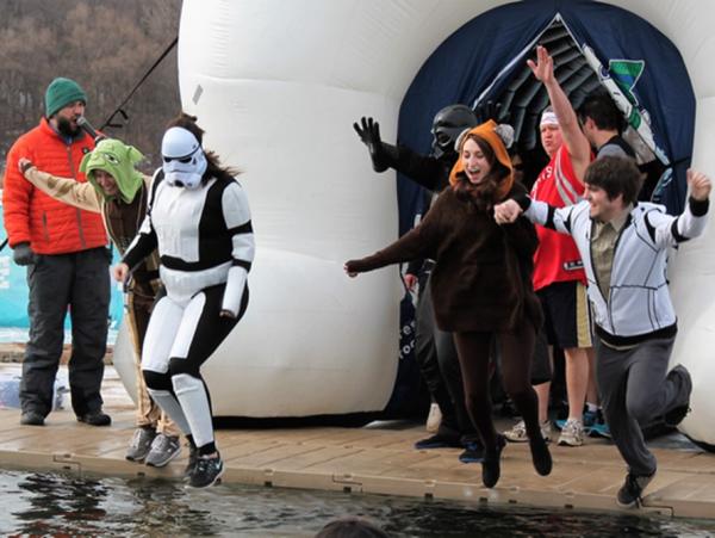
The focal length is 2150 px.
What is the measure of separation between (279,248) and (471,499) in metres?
2.65

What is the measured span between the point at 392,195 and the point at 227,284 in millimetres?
2788

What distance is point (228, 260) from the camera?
8.90 meters

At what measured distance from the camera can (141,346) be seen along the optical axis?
10243mm

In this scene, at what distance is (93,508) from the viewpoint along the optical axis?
8412 millimetres

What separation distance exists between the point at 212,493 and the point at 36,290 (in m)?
2.90

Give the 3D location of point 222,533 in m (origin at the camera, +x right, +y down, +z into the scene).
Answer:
(-0.48, 0.94, 7.65)

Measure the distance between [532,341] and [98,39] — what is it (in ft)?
144

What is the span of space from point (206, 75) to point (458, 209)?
2768mm

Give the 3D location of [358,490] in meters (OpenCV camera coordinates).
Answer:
(0.00, 0.92, 8.91)

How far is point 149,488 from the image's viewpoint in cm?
914

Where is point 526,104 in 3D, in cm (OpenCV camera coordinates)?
(93, -91, 1190)

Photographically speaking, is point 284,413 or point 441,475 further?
point 284,413

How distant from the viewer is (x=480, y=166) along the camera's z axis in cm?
856

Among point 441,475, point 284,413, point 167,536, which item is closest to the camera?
point 167,536

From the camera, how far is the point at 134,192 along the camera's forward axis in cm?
1005

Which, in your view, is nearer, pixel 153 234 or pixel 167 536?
pixel 167 536

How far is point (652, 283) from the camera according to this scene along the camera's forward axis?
26.1 ft

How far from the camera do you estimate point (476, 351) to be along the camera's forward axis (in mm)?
8539

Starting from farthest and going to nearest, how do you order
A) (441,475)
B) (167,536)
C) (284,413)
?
(284,413) > (441,475) > (167,536)

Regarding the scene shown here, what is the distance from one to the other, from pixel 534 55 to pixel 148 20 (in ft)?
134

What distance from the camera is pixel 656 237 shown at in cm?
788

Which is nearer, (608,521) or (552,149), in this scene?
(608,521)
